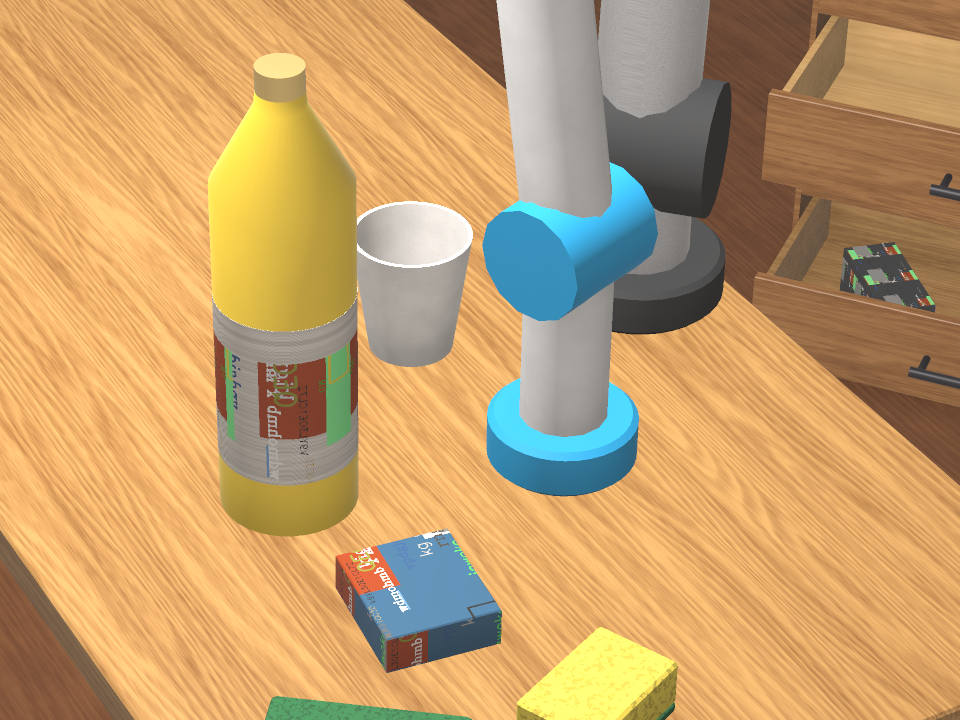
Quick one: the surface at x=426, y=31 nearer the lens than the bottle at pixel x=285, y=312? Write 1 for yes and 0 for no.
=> 0
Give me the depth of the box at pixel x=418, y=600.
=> about 5.8 feet
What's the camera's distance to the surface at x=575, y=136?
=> about 5.9 feet
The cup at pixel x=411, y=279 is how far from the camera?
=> about 6.5 feet
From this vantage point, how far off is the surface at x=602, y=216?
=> about 6.0 feet
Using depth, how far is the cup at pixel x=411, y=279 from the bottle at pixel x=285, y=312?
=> about 0.7 feet
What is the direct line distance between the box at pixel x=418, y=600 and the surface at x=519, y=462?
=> about 0.5 feet
